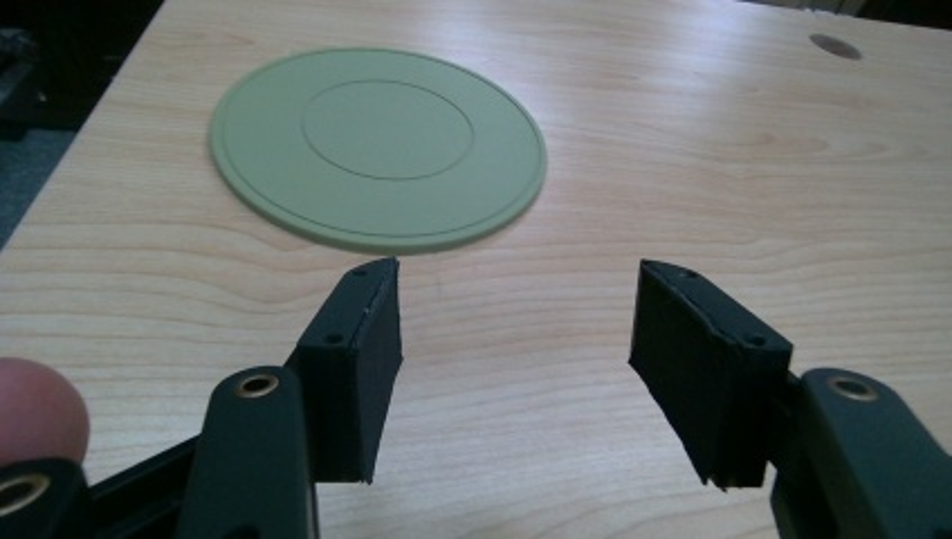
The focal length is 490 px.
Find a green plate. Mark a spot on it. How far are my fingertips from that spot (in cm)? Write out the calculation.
Where the fingertips would meet: pixel (517, 302), depth ≈ 11.4 cm
Green plate: pixel (378, 149), depth ≈ 22.6 cm
Ahead = object depth - fingertip depth = 22.6 - 11.4 = 11.2 cm
Right of the fingertips ≈ -5.5 cm
Down from the fingertips ≈ -6.3 cm
Distance = √(ahead² + right² + down²) = √(11.2² + (-5.5)² + (-6.3)²) = 14.0 cm
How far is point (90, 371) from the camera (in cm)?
14.3
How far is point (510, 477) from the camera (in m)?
0.145
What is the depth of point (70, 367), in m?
0.143
